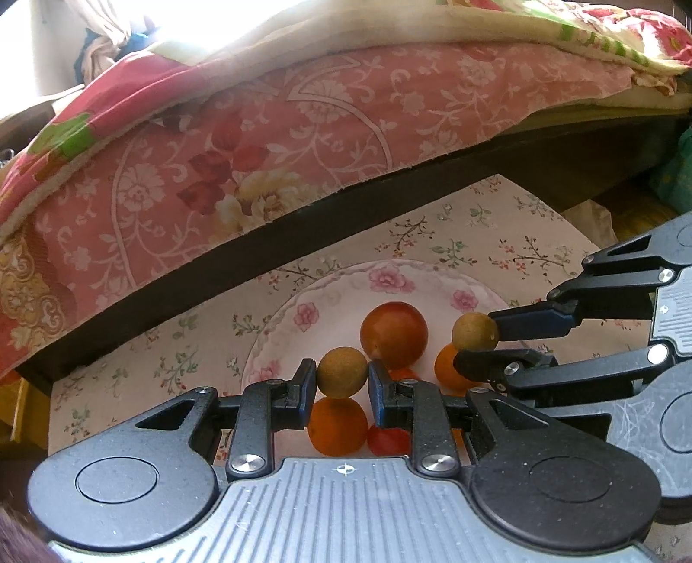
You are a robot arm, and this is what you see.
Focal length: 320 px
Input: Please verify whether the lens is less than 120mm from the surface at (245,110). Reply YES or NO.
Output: NO
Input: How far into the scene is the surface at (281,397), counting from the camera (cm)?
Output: ~11cm
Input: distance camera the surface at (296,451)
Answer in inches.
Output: ~7in
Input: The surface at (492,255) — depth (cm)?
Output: ~26cm
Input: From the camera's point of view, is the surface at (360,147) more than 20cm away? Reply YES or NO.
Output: YES
